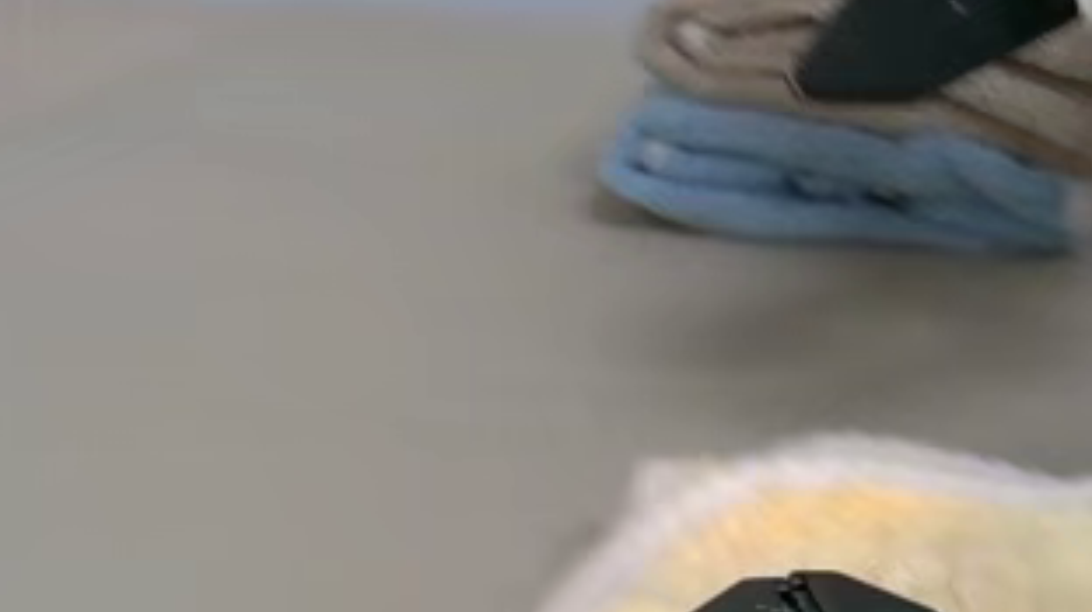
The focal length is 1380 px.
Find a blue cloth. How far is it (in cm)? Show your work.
Pixel: (750, 173)
Opposite edges: (610, 150), (1074, 219)
Apparent size = √((1074 - 610)² + (219 - 150)²) = 469 px
Real size ≈ 13.8 cm
Distance = focal length · real size / apparent size = 1380 · 13.8 / 469 = 40.6 cm
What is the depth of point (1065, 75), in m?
0.379
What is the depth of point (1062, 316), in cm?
37.8
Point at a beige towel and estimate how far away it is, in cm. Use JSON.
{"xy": [726, 33], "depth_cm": 39.9}
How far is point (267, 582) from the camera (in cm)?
25.5
